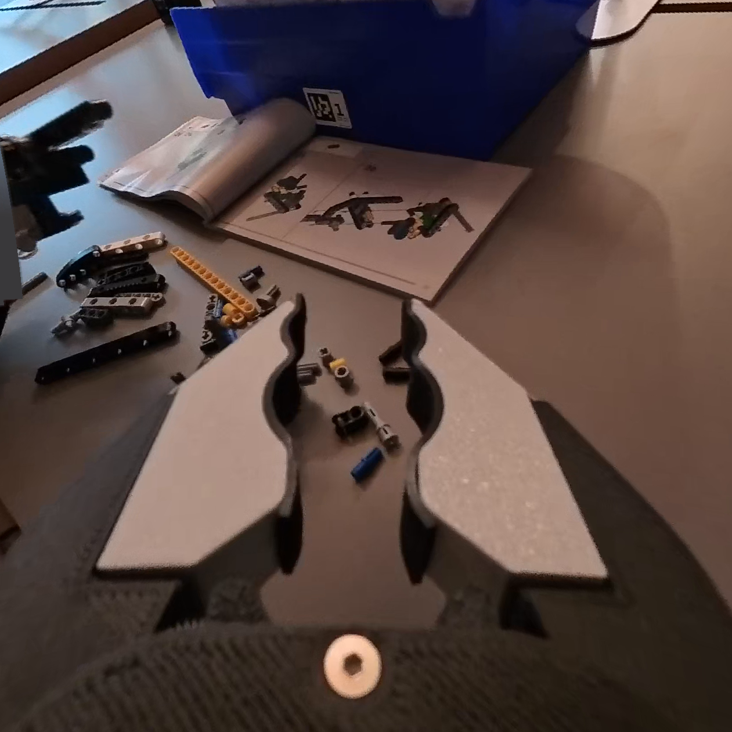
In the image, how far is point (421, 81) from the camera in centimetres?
28.5

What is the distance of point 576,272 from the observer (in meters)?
0.241

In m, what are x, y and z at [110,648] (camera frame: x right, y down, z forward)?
(-0.030, 0.033, 0.056)

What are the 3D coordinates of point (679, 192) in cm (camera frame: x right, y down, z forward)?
(17.3, -9.8, 25.9)

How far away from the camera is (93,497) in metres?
0.073

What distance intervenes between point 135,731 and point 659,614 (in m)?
0.061

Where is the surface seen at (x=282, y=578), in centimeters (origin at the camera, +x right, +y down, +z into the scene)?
(-3.2, 8.0, 18.2)

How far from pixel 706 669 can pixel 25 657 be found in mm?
78

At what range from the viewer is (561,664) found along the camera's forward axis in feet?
0.172

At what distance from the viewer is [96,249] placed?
332 mm

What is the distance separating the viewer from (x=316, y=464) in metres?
0.208

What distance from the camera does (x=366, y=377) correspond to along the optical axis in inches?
9.05

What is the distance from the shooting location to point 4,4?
113.7 cm

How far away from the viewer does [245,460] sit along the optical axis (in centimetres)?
8.0
